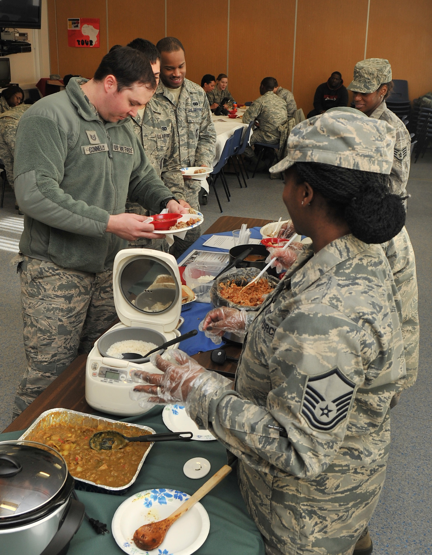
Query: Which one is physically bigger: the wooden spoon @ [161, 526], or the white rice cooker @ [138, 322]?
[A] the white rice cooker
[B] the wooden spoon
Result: [A] the white rice cooker
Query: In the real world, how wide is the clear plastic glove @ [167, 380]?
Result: 0.1 meters
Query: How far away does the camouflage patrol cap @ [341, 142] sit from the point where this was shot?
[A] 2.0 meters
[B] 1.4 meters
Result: [B] 1.4 meters
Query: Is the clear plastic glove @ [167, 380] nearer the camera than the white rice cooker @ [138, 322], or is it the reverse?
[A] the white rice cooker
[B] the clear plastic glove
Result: [B] the clear plastic glove
